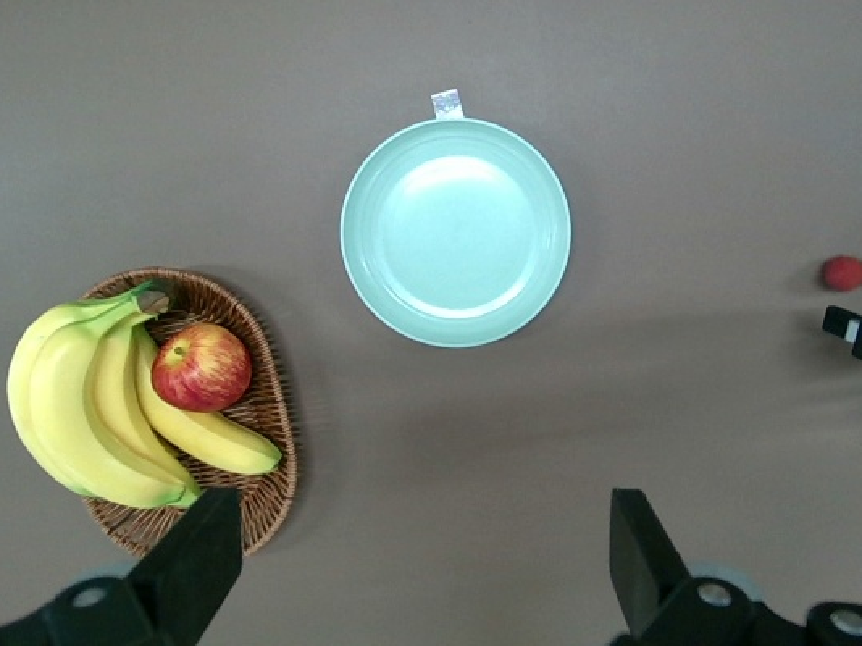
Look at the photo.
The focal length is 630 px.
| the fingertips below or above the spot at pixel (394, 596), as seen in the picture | above |
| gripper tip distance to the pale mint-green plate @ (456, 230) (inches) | 15.8 |
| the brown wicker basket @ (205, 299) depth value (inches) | 21.6 |
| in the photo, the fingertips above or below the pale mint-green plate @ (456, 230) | below |
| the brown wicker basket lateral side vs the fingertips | left |
